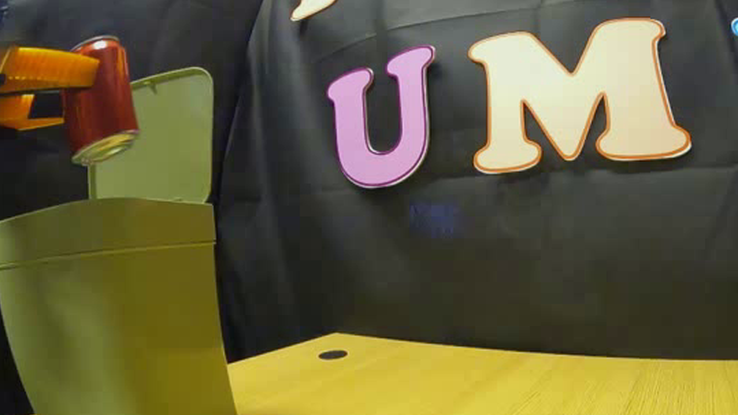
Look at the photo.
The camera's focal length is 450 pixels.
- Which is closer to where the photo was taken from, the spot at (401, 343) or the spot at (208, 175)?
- the spot at (208, 175)
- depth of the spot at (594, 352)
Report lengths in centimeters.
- 61.4 cm
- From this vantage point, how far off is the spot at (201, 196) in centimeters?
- 51.9 cm
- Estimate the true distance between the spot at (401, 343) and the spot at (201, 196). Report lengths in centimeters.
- 59.9 cm
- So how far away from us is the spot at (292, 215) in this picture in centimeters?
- 117.0 cm
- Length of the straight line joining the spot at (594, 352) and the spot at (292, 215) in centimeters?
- 84.6 cm
